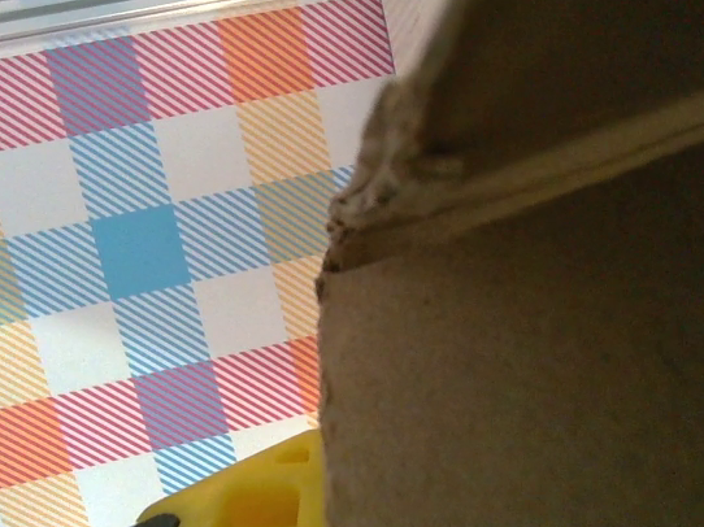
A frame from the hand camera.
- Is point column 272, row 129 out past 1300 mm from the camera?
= No.
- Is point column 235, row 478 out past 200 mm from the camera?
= No.
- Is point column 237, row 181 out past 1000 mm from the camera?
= No.
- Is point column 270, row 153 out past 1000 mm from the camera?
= No.
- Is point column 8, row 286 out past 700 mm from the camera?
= No.
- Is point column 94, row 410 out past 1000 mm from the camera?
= No.
